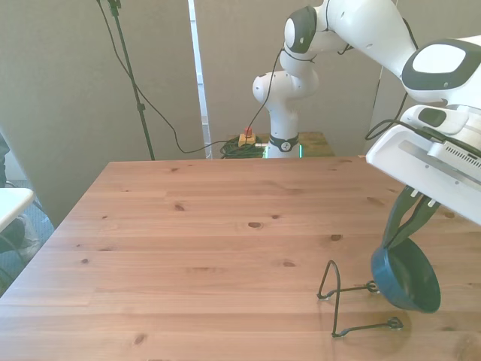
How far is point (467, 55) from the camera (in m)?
0.401
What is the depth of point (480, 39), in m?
0.416
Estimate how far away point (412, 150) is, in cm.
42.6
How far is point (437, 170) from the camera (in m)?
0.416
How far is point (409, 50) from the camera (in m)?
0.590
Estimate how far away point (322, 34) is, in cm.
72.5
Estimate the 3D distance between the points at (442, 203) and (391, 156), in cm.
9.7
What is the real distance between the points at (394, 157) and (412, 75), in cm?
13.7
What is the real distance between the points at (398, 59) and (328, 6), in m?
0.206
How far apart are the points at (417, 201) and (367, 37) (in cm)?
35.7
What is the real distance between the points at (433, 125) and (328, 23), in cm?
41.5
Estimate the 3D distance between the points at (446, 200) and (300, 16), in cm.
54.0
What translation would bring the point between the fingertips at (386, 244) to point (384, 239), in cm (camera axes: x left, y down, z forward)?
0.8, -1.0, -1.0
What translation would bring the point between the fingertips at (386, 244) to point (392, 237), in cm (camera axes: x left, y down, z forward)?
-0.3, -1.4, -1.3
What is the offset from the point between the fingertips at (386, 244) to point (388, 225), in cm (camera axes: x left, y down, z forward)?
-0.3, -3.0, 0.1
